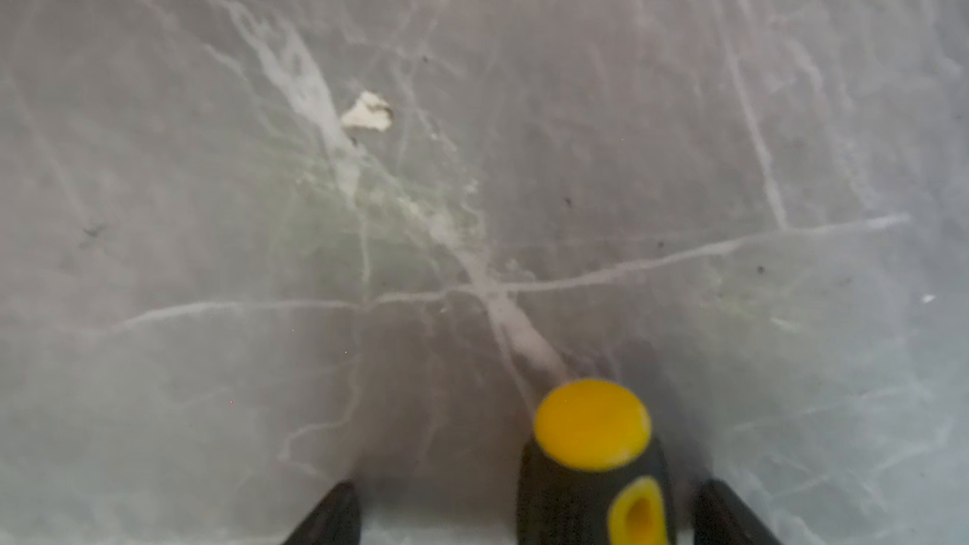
**Question:** What lateral offset do the fingertips have to make up to be aligned with the screwdriver located at column 594, row 517?
**Answer:** Close to 0.009 m to the right.

**Question:** What's the range from the camera to the screwdriver located at column 594, row 517?
**Answer:** The depth is 0.070 m.

